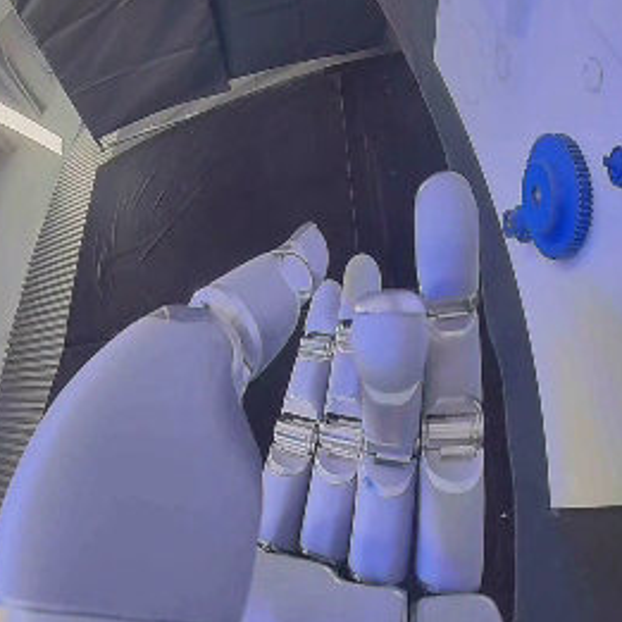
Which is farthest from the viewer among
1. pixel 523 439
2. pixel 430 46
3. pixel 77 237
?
pixel 77 237

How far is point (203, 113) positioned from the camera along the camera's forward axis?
1.153 m

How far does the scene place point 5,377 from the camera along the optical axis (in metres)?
0.880

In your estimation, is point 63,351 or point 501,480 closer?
point 501,480

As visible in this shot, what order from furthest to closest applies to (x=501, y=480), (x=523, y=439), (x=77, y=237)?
1. (x=77, y=237)
2. (x=501, y=480)
3. (x=523, y=439)

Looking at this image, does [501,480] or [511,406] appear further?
[501,480]

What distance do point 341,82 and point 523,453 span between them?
1.059 meters

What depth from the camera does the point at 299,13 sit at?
0.967 m

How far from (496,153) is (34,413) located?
50.05 inches

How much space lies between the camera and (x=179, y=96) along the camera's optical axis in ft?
3.774

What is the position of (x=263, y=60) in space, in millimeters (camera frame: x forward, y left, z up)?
(1097, 142, 757)

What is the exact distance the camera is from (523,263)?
8.78 inches

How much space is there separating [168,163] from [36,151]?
116.6cm

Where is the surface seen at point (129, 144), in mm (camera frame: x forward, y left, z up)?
(1225, 763, 622)

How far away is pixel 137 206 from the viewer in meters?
1.046

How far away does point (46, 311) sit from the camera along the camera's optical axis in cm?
96.7

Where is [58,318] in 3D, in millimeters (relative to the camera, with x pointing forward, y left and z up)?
(941, 911, 4)

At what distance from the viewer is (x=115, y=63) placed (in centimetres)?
95.1

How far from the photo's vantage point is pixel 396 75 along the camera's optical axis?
0.981 meters

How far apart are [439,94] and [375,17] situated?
0.921 m

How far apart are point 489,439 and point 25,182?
2.210 m

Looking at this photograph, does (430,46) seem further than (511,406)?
Yes

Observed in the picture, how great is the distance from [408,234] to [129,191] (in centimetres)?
99.6
